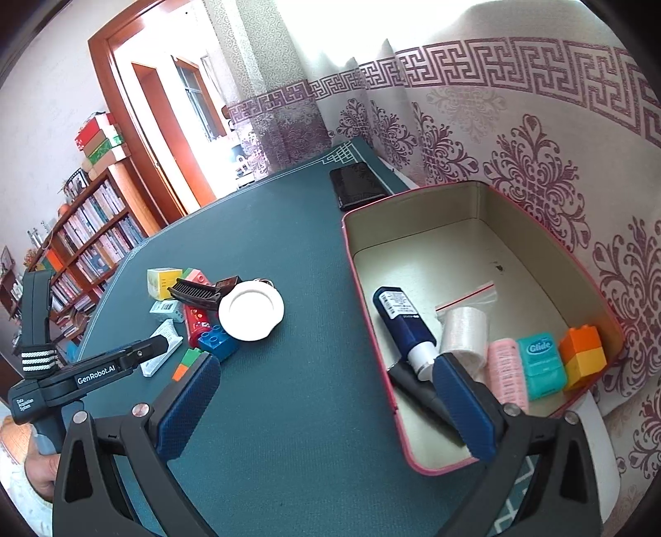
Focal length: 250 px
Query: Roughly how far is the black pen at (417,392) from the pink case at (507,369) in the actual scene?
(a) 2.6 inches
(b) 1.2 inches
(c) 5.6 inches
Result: a
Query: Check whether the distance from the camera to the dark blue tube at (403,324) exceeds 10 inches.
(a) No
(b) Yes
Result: a
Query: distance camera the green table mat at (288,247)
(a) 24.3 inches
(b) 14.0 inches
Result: b
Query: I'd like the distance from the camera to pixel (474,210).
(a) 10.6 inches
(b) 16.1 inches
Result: a
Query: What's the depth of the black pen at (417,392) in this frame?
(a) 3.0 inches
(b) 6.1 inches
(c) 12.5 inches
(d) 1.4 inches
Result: b
